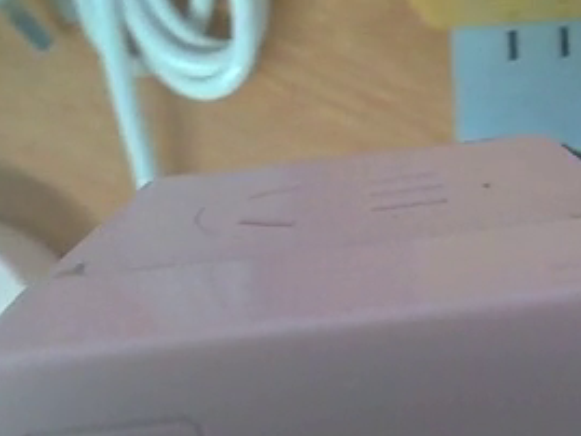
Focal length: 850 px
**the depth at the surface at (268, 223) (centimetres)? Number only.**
8.5

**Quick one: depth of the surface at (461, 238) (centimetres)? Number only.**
7.1

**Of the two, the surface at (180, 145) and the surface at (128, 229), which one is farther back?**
surface at (180, 145)

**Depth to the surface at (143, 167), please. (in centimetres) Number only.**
25.1

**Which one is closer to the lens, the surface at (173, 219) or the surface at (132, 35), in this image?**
surface at (173, 219)

